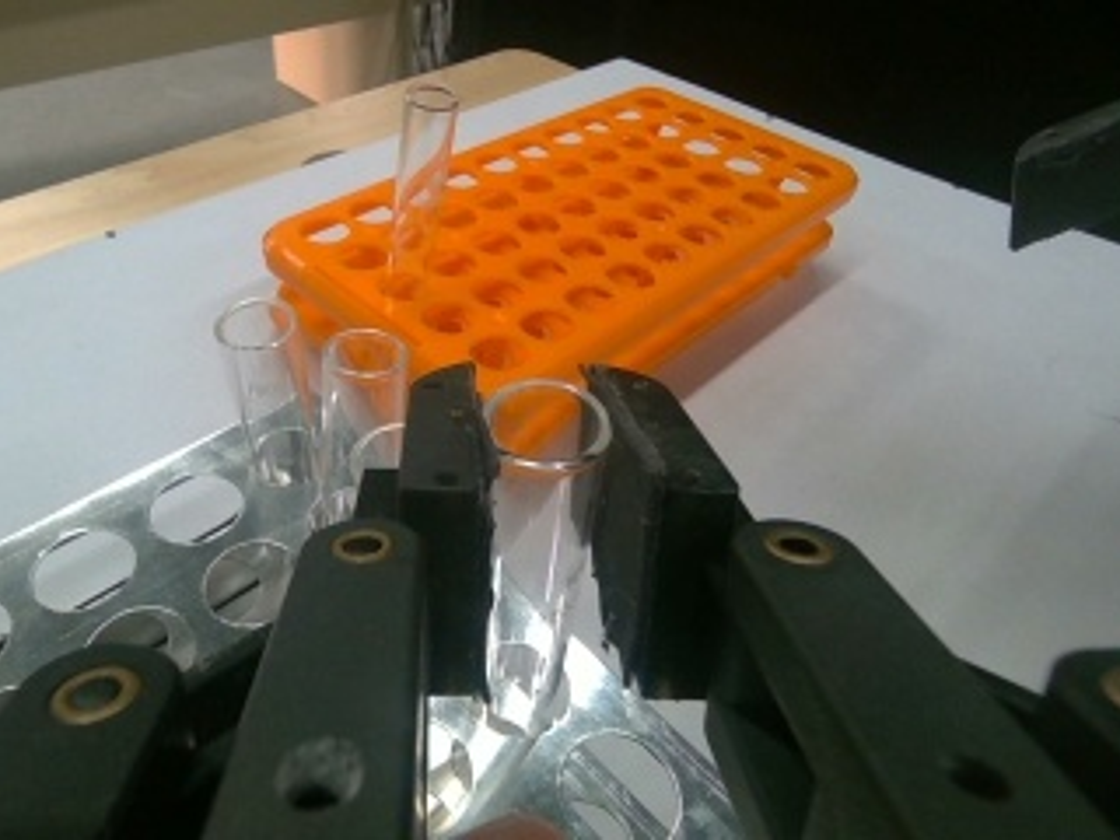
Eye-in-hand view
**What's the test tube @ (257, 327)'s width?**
~0.5 inches.

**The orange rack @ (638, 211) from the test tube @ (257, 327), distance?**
~8.4 inches.

